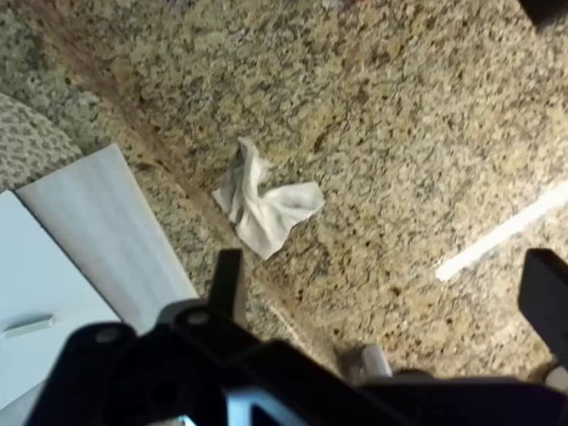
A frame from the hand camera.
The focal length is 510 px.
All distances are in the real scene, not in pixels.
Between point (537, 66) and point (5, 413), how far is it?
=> 79.6 cm
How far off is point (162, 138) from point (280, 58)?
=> 18.7 cm
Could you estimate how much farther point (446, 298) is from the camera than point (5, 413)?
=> 11.4 cm
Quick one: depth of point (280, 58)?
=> 67.0 cm
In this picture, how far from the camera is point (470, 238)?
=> 71.6 cm
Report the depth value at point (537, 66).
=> 66.7 cm
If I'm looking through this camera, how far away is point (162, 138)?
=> 68.6 cm
